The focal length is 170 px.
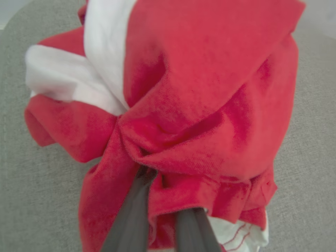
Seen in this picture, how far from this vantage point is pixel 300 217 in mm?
117

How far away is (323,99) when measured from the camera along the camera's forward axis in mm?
162

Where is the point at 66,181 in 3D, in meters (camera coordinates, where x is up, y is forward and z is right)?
(-0.038, 0.113, -0.070)

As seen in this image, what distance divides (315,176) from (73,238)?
0.183 metres

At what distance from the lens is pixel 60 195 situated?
11.1cm

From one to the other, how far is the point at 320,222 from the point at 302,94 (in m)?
0.108

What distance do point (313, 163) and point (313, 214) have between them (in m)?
0.039

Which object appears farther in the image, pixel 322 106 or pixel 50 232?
pixel 322 106

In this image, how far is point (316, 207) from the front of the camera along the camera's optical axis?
122mm

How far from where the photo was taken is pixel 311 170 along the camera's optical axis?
13.2cm

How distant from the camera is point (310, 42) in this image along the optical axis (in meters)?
0.201

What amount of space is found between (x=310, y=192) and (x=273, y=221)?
4.1 cm

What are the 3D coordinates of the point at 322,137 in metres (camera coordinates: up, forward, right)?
(-0.010, 0.145, 0.132)

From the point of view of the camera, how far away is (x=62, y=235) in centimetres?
10.4

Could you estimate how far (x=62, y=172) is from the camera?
0.115m

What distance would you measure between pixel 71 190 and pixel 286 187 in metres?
0.153

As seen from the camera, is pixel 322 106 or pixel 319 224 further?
pixel 322 106

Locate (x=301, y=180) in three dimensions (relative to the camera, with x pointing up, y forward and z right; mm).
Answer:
(-41, 127, 101)

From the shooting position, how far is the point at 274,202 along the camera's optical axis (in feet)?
0.384

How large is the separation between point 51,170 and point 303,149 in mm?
192
